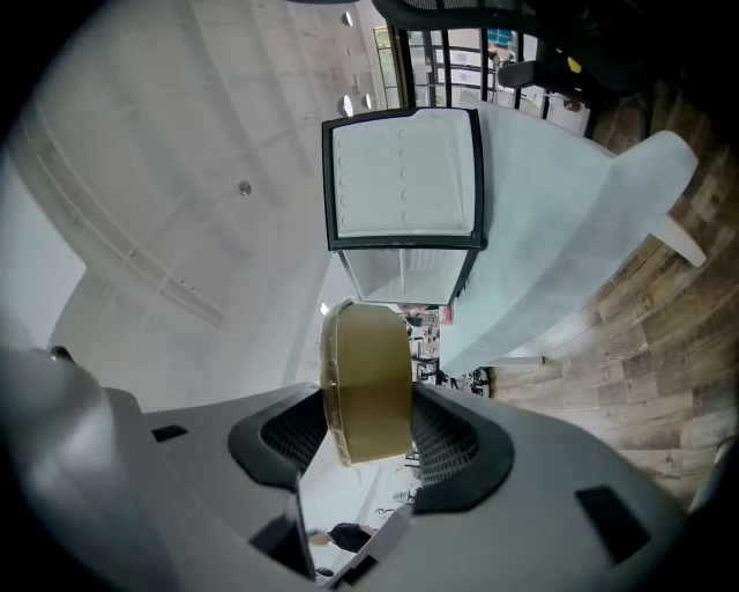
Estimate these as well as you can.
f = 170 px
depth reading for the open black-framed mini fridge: 41.1 cm
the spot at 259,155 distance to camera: 193.0 cm
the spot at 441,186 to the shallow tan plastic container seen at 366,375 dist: 48.7 cm
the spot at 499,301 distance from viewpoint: 37.1 cm
